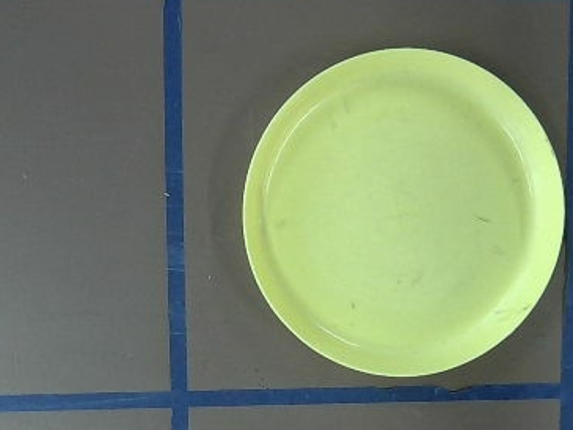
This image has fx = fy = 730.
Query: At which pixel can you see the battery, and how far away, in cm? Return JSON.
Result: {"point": null, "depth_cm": null}
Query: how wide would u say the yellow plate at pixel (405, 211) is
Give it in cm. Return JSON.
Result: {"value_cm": 19}
